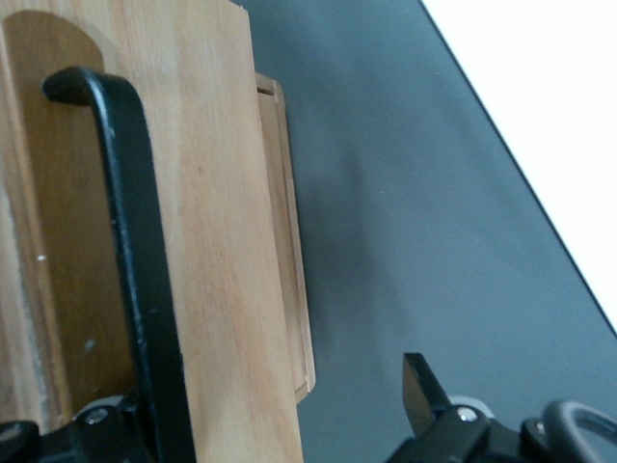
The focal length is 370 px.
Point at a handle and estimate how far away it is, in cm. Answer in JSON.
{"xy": [112, 98], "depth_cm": 10.2}
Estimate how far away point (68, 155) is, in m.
0.125
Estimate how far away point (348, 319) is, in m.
0.397
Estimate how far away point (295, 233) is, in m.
0.406
